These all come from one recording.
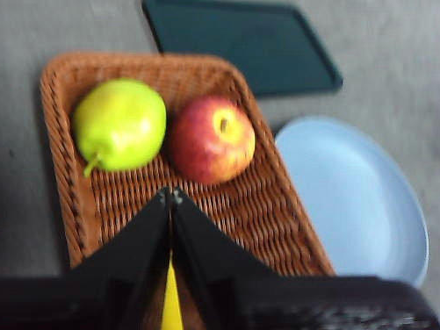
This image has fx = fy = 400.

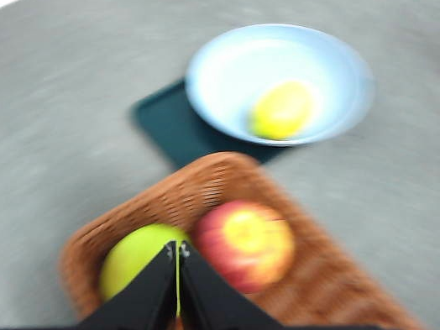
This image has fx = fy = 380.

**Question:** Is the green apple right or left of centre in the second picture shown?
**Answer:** left

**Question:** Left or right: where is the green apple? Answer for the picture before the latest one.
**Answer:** left

